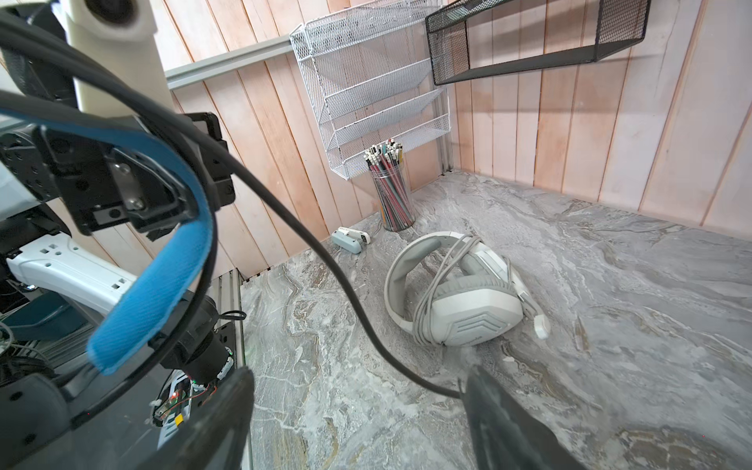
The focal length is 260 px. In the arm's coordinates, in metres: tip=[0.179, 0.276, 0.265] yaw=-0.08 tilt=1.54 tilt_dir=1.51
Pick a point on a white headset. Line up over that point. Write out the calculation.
White headset: pixel (468, 317)
Spot straight below the gripper: below the image
Error right in the image ≈ 0.085 m
Error up in the image ≈ 0.156 m
Image right, in the arm's axes = (cos(yaw), sin(yaw)) = (cos(-0.08), sin(-0.08)) = (0.997, -0.080)
Image up, in the arm's axes = (-sin(yaw), cos(yaw)) = (0.080, 0.997)
Move = error right × image right + error up × image up = 0.085 × (0.997, -0.080) + 0.156 × (0.080, 0.997) = (0.097, 0.149) m
Target = tip + move = (0.179, 0.276) + (0.097, 0.149) = (0.276, 0.425) m
Length of the move = √(0.097² + 0.149²) = 0.178 m
Lined up to begin with (within 0.02 m)? 0.178 ≥ 0.02, so no
